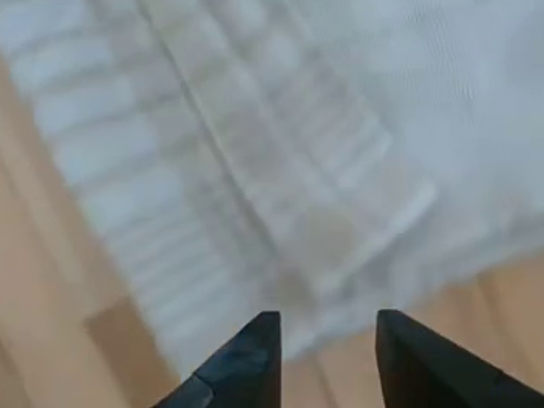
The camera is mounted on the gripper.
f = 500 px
Prompt: Which way to the cloth at (329, 138) from the tool tip, left or right?
Response: Right for the cloth at (329, 138).

Prompt: Can you tell how far the cloth at (329, 138) is from the camera? Give it in mm.
Response: About 231 mm.

Prompt: Using the camera on my hand, how far up or down is the cloth at (329, 138) from where I point? Give it in mm.
Response: 24 mm up in the wrist view.

